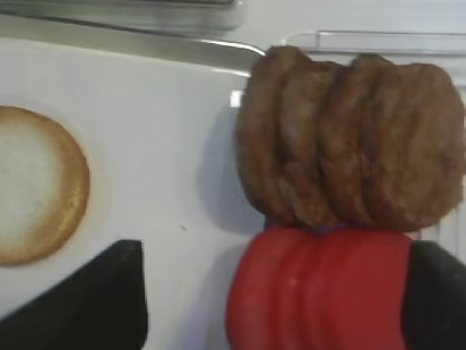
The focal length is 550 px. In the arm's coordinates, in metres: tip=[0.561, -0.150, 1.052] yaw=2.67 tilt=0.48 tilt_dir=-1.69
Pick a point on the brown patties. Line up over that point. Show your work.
Brown patties: pixel (353, 141)
Where the gripper would land: (329, 240)
Offset right in the image: about 0.013 m
Offset up in the image: about 0.050 m
Image right, in the arm's axes = (cos(yaw), sin(yaw)) = (cos(2.67), sin(2.67)) = (-0.891, 0.454)
Image up, in the arm's axes = (-sin(yaw), cos(yaw)) = (-0.454, -0.891)
Move = offset right * image right + offset up * image up = 0.013 * (-0.891, 0.454) + 0.050 * (-0.454, -0.891) = (-0.034, -0.039) m
Goal = tip + move = (0.561, -0.150) + (-0.034, -0.039) = (0.527, -0.189) m
Distance to move = sqrt((-0.034)^2 + (-0.039)^2) = 0.052 m
Lined up to begin with (within 0.02 m)? 0.052 >= 0.02, so no
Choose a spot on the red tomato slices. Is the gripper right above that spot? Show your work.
Red tomato slices: pixel (319, 305)
Where the gripper would land: (329, 240)
Offset right in the image: about -0.005 m
Offset up in the image: about -0.032 m
Image right, in the arm's axes = (cos(yaw), sin(yaw)) = (cos(2.67), sin(2.67)) = (-0.891, 0.454)
Image up, in the arm's axes = (-sin(yaw), cos(yaw)) = (-0.454, -0.891)
Move = offset right * image right + offset up * image up = -0.005 * (-0.891, 0.454) + (-0.032) * (-0.454, -0.891) = (0.019, 0.026) m
Goal = tip + move = (0.561, -0.150) + (0.019, 0.026) = (0.580, -0.124) m
Distance to move = sqrt(0.019^2 + 0.026^2) = 0.032 m
Lined up (within 0.02 m)? 0.032 >= 0.02, so no
